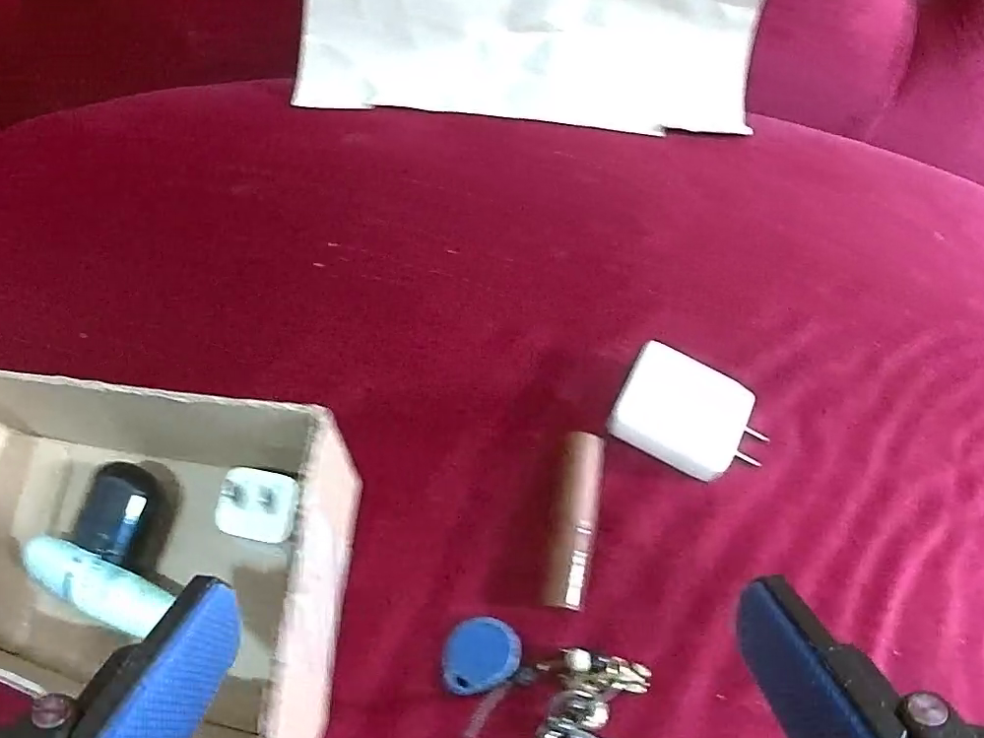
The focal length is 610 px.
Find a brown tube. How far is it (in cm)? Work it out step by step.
Location: (582, 453)
Edge pixels: (562, 607), (588, 434)
Apparent size = sqrt((588 - 562)**2 + (607 - 434)**2) = 175 px
Physical size ~ 7.1 cm
Depth = focal length * physical size / apparent size = 610 * 7.1 / 175 = 24.7 cm
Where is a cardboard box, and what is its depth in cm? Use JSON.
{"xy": [19, 439], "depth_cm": 24.8}
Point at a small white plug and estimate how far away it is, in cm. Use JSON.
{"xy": [687, 413], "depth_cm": 24.2}
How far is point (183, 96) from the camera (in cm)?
37.7
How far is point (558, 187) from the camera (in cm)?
32.7
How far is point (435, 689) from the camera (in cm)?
21.9
